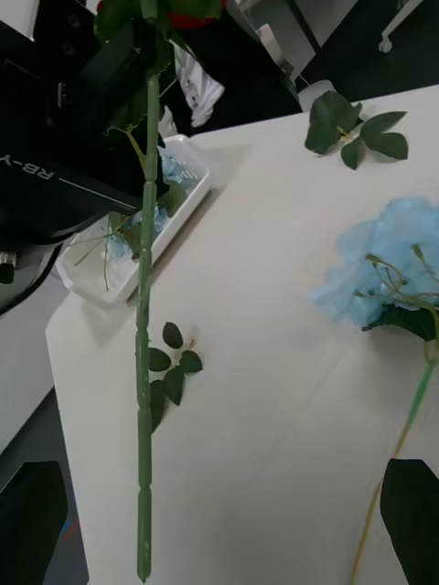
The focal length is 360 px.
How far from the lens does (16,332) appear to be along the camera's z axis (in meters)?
2.313

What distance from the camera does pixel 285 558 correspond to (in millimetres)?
270

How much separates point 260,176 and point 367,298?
422 mm

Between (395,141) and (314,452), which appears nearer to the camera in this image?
(314,452)

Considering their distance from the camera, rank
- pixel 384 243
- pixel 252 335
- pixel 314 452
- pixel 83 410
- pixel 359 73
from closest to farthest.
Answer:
1. pixel 384 243
2. pixel 314 452
3. pixel 252 335
4. pixel 83 410
5. pixel 359 73

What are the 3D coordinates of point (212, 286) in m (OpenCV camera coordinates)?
(-0.003, -0.011, 0.546)

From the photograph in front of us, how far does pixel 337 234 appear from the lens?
42.4 cm

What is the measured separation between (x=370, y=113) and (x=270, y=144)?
208mm

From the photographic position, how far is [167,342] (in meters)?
0.506

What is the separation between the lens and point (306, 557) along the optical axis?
261 mm

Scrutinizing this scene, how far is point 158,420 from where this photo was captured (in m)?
0.456

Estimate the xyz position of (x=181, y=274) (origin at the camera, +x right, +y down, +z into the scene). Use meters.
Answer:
(-0.058, -0.034, 0.635)

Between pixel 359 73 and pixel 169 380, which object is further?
pixel 359 73

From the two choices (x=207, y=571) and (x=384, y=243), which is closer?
(x=384, y=243)

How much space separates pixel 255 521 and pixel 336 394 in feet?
0.419

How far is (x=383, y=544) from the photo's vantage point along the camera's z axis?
9.24 inches

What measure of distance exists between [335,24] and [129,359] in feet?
10.145

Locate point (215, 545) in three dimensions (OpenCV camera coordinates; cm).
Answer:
(0.1, 22.3, 31.5)

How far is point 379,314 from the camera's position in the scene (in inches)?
11.69

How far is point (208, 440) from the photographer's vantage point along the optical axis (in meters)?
0.387

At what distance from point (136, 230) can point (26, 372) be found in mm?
2091

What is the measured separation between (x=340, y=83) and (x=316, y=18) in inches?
31.96

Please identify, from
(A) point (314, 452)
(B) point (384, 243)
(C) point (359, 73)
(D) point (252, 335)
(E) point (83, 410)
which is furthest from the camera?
(C) point (359, 73)
